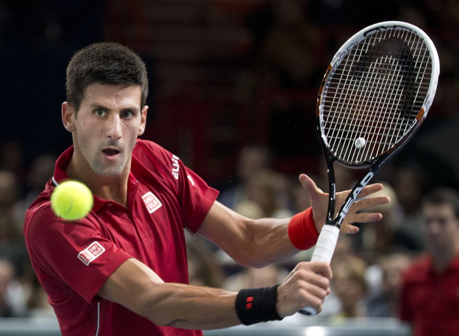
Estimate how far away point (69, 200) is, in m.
5.83
